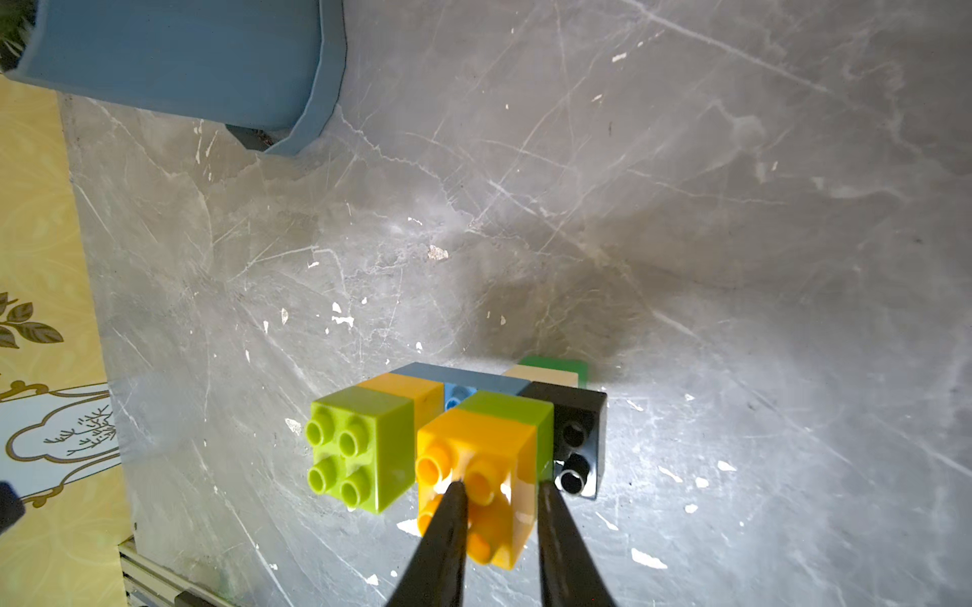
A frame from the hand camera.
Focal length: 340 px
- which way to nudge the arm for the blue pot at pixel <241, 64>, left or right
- Left!
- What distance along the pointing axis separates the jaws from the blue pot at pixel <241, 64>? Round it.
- 16 cm from the fingertips.
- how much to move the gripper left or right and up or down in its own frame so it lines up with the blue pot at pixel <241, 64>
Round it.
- Shift 14 cm left and 11 cm up.
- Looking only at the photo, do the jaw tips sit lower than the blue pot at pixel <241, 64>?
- Yes.
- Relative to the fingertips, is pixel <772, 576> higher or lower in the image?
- In the image, pixel <772, 576> appears lower than the fingertips.
